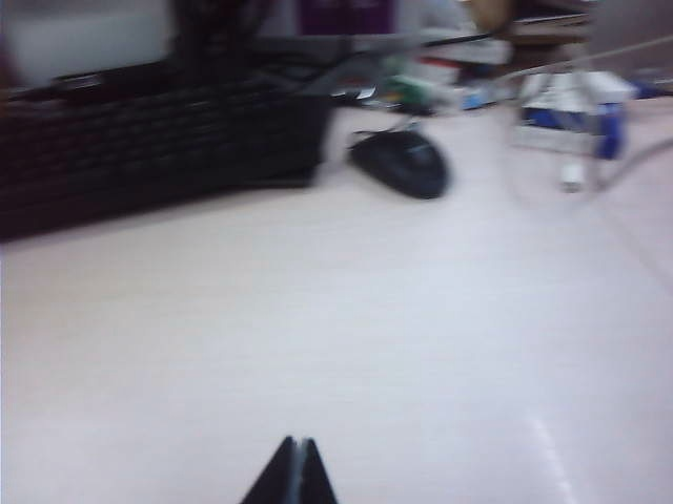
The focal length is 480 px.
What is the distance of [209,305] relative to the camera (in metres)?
0.303

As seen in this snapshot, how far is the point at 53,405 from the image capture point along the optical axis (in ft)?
0.811

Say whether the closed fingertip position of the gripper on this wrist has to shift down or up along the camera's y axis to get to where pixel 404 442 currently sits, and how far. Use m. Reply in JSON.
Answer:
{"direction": "down", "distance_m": 0.051}

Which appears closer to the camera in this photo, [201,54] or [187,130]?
[187,130]

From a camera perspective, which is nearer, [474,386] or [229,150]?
[474,386]

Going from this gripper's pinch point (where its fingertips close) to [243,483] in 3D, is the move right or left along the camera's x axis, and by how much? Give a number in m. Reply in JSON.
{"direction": "left", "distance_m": 0.036}

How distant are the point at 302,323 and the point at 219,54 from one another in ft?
1.112

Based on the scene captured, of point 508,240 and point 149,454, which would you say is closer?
point 149,454

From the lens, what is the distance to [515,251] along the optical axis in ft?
1.116

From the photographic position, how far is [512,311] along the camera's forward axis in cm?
29.2

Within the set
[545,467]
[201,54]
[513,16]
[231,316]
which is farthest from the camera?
[513,16]

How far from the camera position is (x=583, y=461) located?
0.707 feet

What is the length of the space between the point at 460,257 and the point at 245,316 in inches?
6.01

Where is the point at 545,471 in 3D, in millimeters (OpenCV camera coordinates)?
(88, 97, 212)

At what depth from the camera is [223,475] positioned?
0.215m

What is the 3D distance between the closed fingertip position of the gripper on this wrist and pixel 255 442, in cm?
14.7

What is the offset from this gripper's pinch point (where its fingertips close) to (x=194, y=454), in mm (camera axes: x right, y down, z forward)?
(-61, 56, 129)

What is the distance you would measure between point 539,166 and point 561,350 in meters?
0.228

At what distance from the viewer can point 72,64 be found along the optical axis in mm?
571

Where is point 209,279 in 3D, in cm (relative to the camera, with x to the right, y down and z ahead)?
(-9.2, 1.8, 32.3)

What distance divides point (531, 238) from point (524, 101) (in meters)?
0.232

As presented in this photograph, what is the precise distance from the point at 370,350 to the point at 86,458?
0.487 ft

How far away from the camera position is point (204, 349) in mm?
274

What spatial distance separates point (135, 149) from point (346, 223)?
183 millimetres

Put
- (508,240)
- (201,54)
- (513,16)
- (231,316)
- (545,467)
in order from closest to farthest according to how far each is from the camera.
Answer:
(545,467) → (231,316) → (508,240) → (201,54) → (513,16)

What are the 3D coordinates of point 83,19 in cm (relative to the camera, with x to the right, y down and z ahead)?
(-29.7, -26.6, 54.2)

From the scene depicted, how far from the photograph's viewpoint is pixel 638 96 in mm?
518
